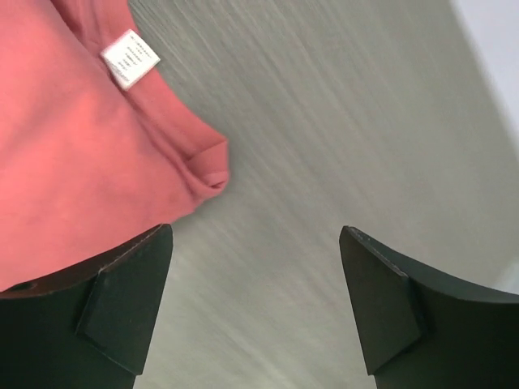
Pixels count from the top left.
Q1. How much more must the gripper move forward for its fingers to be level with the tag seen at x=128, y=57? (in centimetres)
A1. Approx. 13.2 centimetres

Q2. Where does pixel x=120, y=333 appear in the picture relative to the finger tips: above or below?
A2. Below

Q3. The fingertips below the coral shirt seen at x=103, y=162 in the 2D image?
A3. Yes

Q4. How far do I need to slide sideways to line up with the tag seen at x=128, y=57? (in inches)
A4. Left by 3.6 inches

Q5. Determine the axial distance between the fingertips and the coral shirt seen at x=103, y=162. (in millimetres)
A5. Approx. 73 millimetres

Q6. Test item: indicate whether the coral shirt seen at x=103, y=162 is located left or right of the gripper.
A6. Left

